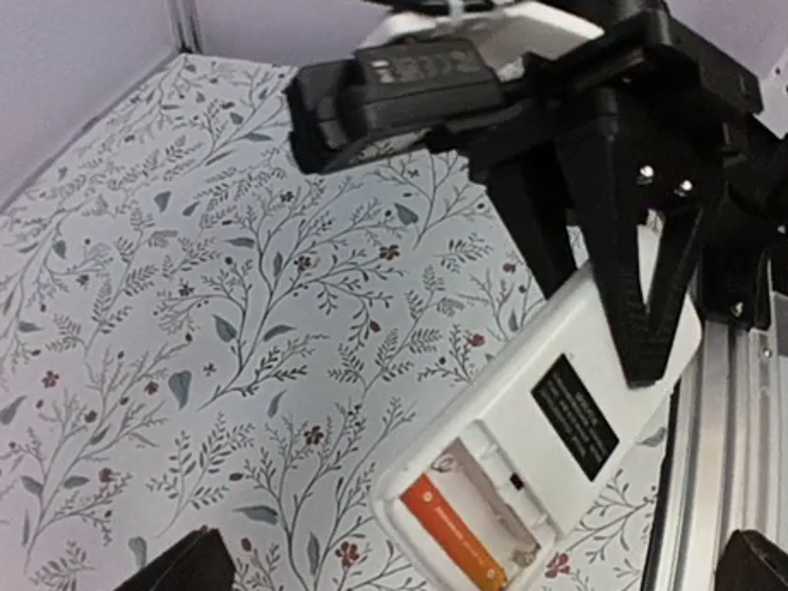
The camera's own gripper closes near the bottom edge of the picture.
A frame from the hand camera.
what sideways move puts the gripper in line with the orange battery?
=> left 1.1 centimetres
how far forward must the claw go to be level with the orange battery
=> 3.5 centimetres
